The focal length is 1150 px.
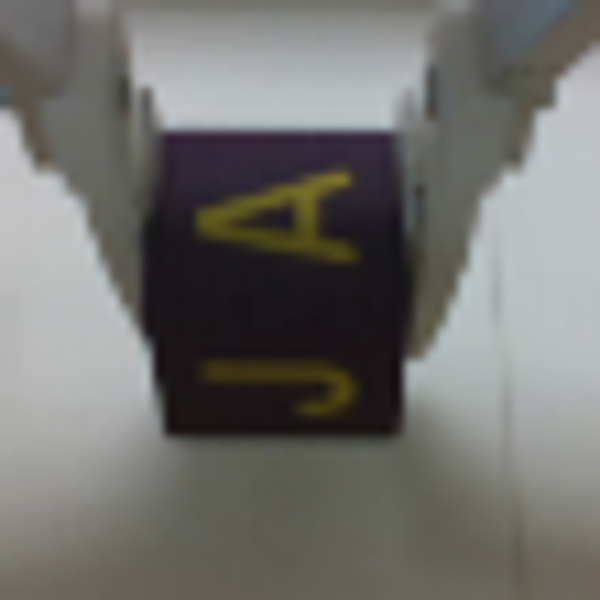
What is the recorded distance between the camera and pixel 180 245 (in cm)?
17.6

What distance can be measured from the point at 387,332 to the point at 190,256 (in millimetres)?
35

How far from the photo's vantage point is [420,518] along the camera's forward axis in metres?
0.20

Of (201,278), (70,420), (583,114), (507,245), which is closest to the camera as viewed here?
(201,278)

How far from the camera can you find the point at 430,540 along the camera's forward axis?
19.2 cm

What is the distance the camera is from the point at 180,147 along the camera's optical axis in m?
0.19

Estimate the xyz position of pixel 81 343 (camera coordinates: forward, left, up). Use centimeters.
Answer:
(22.0, 4.2, -0.8)

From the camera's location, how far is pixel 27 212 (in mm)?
241

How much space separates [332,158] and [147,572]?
7.4 cm

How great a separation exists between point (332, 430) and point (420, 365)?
23mm

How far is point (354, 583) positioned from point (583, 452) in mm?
47

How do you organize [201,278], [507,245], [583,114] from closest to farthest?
1. [201,278]
2. [507,245]
3. [583,114]

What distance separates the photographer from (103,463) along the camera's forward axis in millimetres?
203

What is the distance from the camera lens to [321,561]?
0.624ft

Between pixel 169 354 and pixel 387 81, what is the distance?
10.2 centimetres

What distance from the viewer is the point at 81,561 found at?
0.19 m

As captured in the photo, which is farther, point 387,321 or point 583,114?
point 583,114

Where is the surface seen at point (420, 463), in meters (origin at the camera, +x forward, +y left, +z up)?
(0.201, -0.021, -0.029)

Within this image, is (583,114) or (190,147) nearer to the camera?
(190,147)

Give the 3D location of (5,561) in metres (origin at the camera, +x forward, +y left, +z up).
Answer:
(0.192, 0.049, -0.043)

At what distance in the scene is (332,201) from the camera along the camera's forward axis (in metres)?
0.18

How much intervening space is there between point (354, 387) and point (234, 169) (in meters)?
0.04
